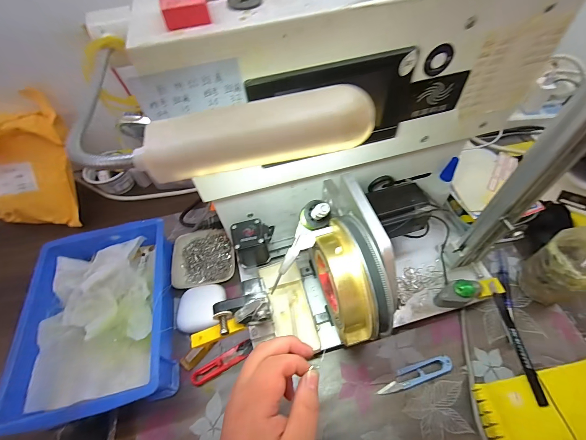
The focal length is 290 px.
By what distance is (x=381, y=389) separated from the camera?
362 mm

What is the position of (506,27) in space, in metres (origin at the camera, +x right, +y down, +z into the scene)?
(0.173, -0.156, 0.234)

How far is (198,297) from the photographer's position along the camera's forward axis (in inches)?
16.38

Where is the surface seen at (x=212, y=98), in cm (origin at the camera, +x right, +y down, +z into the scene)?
(-6.0, -9.1, 21.5)

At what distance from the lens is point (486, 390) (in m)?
0.33

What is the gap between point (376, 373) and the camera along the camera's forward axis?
1.220ft

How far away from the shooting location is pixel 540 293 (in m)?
0.39

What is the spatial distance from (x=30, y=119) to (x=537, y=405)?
813 millimetres

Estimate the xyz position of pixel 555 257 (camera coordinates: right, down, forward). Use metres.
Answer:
(0.321, 0.046, 0.352)

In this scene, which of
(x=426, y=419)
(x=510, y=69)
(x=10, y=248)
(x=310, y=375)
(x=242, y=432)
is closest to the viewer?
(x=242, y=432)

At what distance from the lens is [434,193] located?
449mm

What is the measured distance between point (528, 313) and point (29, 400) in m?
0.65

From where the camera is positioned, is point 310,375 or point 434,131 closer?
point 310,375

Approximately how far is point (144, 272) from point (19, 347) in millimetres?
161

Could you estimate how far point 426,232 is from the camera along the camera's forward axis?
1.507 feet

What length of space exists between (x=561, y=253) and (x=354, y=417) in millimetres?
317

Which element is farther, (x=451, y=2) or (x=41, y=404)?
(x=41, y=404)

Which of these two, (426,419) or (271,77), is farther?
(426,419)

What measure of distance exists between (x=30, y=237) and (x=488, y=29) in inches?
33.60

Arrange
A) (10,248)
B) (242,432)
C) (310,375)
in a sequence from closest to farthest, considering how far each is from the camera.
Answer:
(242,432) → (310,375) → (10,248)

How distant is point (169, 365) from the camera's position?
38.6cm

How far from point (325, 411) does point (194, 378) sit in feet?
0.56

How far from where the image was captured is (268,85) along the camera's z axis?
0.22 m
